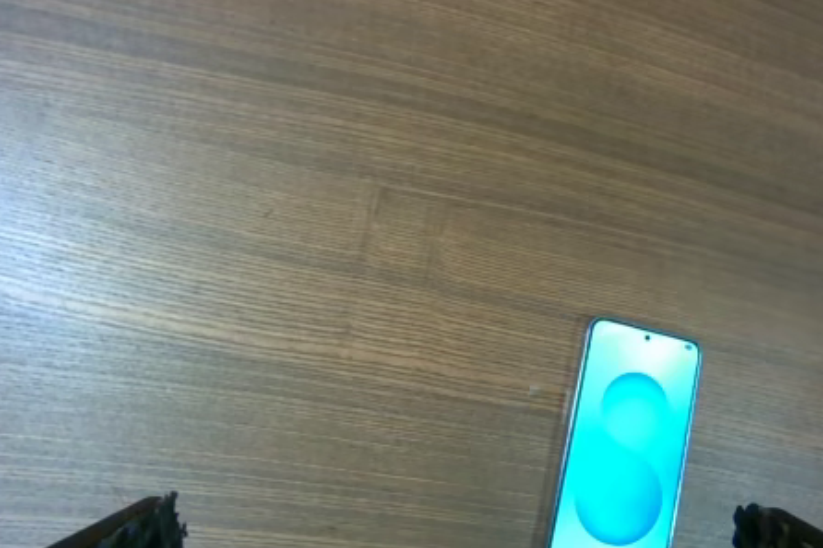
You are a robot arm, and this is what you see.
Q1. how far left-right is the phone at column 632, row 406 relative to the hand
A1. right: 9.0 centimeters

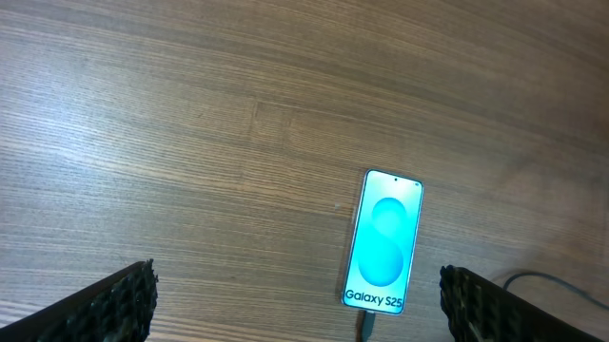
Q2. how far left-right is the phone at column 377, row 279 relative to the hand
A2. right: 7.6 centimeters

